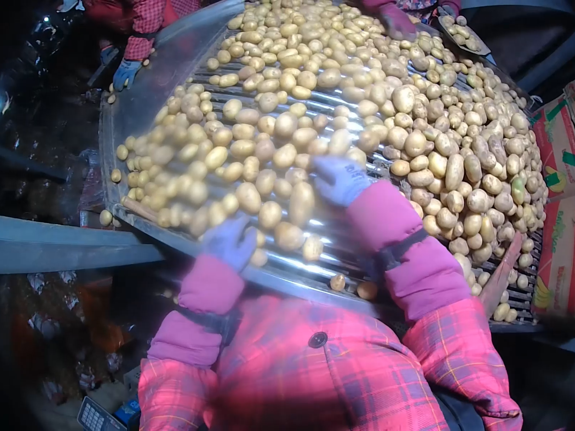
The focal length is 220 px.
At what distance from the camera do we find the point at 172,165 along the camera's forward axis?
18.13 inches

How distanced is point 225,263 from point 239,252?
33mm

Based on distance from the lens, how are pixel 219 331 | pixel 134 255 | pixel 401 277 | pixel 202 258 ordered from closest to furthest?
pixel 401 277 < pixel 219 331 < pixel 202 258 < pixel 134 255

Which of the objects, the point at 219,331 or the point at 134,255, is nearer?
the point at 219,331

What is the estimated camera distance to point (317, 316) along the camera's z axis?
22.9cm

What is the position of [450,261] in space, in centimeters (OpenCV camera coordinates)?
(21.8, 6.3, 23.5)

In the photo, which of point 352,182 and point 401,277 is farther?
point 352,182

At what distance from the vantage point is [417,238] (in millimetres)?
266

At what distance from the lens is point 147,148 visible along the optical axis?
18.59 inches

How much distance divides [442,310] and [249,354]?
233mm

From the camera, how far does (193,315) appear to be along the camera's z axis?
29.4 cm

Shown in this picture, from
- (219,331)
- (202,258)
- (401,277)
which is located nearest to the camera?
(401,277)

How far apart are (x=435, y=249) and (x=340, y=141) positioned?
0.28m

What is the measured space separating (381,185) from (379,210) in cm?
3.8

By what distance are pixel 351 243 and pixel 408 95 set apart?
35.8 cm

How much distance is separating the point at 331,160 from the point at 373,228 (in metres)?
0.15

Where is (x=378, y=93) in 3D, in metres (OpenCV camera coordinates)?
(0.202, -0.279, 0.416)

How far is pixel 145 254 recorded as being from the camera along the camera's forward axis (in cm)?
45.4

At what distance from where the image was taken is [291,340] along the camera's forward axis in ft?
0.67

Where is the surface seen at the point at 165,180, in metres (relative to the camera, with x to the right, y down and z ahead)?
(-0.290, -0.082, 0.462)

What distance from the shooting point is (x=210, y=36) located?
0.55 meters

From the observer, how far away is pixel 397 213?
0.866 ft
